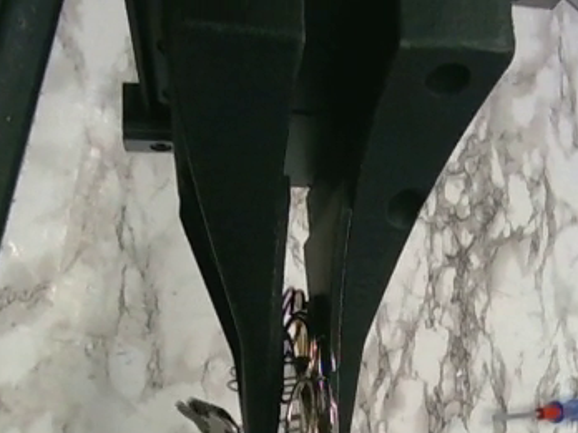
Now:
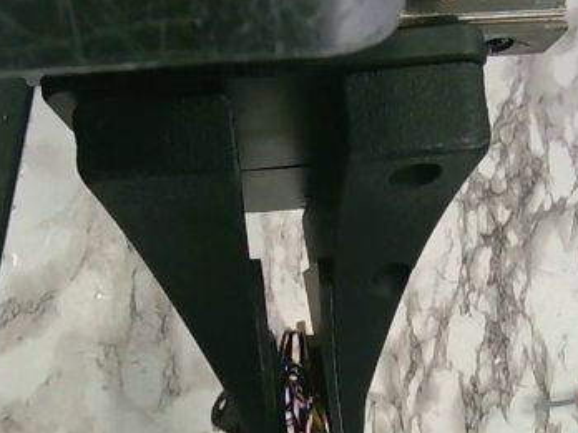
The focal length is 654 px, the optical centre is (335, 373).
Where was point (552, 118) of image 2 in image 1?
[512, 154]
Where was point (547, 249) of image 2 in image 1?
[506, 273]
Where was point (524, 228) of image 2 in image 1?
[485, 252]
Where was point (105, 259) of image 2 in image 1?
[98, 255]
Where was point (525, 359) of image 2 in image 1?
[485, 373]
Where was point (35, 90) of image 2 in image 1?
[40, 95]
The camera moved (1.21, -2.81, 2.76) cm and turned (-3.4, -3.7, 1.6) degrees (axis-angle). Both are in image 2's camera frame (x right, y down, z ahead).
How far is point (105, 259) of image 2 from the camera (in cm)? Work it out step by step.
Match in image 1: (98, 255)
Lens distortion: small
Without the rotation = (98, 255) rotated by (3.4, 3.7, -1.6) degrees = (139, 223)
Shift in y = 223 - 259 = -36 px
Pixels from centre = 223 - 373 = -150 px
Depth = (focal length × move down - pixels from centre × move ahead) / shift = (654 × (-2.81) - (-150) × 2.76) / (-36) = (-1837.74 - (-414)) / (-36) = -1423.74 / (-36) = 39.5 cm
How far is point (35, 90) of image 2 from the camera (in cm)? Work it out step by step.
Match in image 1: (40, 95)
Lens distortion: small
Without the rotation = (40, 95) rotated by (3.4, 3.7, -1.6) degrees = (74, 64)
Shift in x = 74 - 35 = 39 px
Pixels from centre = 74 - 335 = -261 px
Depth = (focal length × move right - pixels from centre × move ahead) / shift = (654 × 1.21 - (-261) × 2.76) / 39 = (791.34 - (-720.36)) / 39 = 1511.7 / 39 = 38.8 cm
